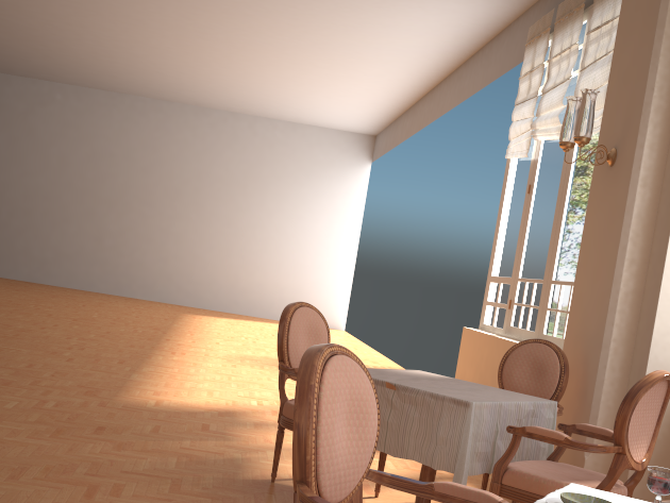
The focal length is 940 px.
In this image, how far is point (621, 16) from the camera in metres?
5.41

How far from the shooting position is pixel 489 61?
10.8 m

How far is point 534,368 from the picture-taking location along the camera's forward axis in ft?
16.6

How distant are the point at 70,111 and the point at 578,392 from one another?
1545 cm

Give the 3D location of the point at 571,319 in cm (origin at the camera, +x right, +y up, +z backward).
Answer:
(132, -38, -535)

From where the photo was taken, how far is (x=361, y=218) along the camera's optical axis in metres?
19.3

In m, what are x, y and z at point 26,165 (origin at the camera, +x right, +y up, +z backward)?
(-6.13, 1.71, -18.51)

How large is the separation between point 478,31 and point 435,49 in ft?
3.65

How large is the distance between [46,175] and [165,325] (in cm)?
674

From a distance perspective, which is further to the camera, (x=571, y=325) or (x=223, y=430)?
(x=223, y=430)

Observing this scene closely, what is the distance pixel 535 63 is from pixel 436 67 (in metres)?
4.19

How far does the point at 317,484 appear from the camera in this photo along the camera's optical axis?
2222mm

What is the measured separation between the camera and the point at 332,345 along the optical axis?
2294 millimetres

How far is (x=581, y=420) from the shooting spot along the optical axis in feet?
16.3

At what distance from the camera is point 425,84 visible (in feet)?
45.2

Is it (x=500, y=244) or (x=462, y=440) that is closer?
(x=462, y=440)

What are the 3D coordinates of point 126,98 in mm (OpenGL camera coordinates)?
(-4167, 3050, -18755)

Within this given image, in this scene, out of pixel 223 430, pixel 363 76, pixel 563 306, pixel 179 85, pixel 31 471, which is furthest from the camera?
pixel 179 85

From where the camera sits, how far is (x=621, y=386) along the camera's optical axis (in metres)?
4.85

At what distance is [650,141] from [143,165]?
14975 millimetres

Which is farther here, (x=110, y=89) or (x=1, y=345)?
(x=110, y=89)

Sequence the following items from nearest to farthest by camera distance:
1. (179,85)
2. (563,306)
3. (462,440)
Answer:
1. (462,440)
2. (563,306)
3. (179,85)

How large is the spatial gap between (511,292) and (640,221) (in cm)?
340
